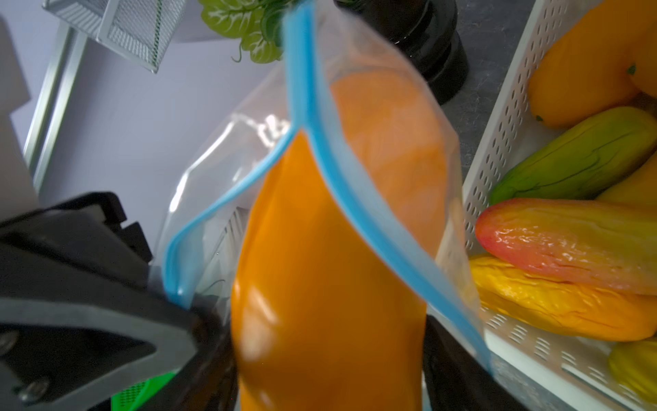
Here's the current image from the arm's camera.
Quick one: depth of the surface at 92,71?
The surface at 92,71 has a depth from the camera of 15.4 inches.
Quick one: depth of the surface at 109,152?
The surface at 109,152 has a depth from the camera of 18.3 inches.
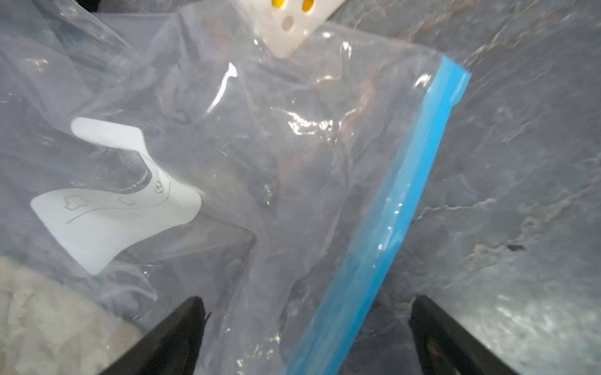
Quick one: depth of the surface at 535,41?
The surface at 535,41 has a depth from the camera of 4.3 inches.
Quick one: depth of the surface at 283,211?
The surface at 283,211 has a depth from the camera of 5.3 inches.
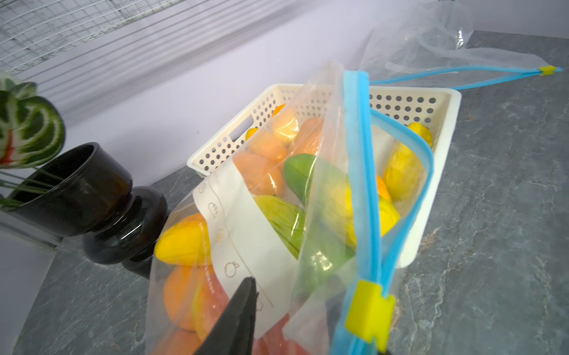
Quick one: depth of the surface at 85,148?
The surface at 85,148 has a depth from the camera of 9.2 inches.
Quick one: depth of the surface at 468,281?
The surface at 468,281 has a depth from the camera of 8.0 inches.
